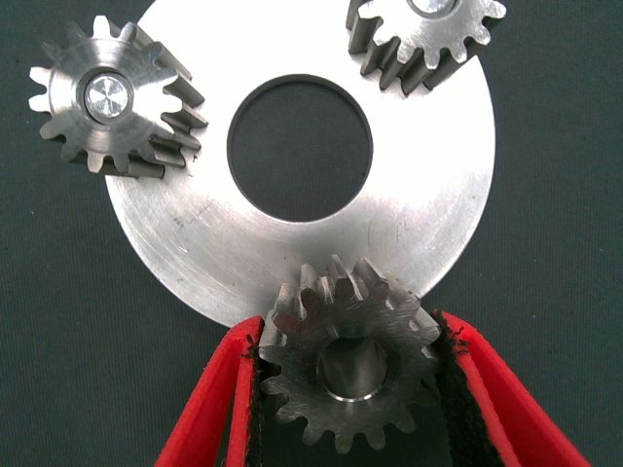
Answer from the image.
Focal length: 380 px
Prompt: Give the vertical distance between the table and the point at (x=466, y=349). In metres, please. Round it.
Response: 0.06 m

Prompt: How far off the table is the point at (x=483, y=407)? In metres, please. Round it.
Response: 0.07 m

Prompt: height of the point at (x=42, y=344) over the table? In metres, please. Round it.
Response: 0.00 m

